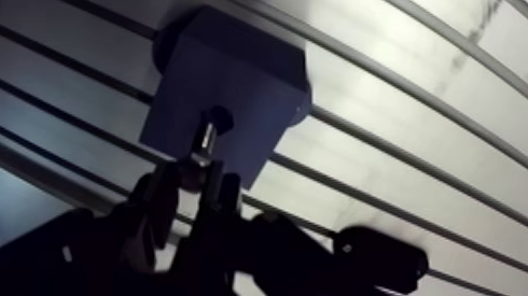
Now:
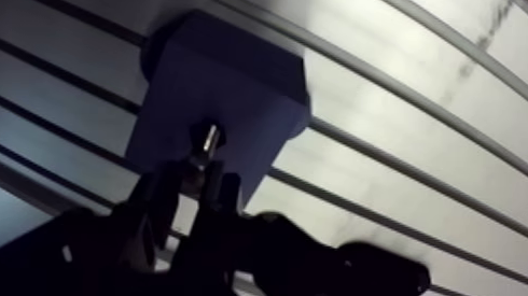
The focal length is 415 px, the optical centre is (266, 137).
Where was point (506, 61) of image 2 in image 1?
[497, 53]
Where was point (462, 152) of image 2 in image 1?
[456, 139]
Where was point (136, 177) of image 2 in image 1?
[147, 164]
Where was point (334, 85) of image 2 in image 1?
[334, 75]
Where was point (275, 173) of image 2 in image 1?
[276, 158]
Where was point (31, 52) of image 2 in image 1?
[48, 46]
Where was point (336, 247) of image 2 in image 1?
[338, 231]
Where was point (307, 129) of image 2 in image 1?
[308, 117]
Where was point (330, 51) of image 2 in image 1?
[330, 44]
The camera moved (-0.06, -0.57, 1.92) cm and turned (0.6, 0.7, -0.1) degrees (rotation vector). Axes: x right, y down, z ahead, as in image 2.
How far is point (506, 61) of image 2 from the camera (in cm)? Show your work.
In image 1: (497, 53)
Lens distortion: too large to triangulate
Depth ≈ 24.7 cm
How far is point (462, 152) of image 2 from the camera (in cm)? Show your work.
In image 1: (456, 139)
Lens distortion: too large to triangulate
Depth ≈ 28.5 cm
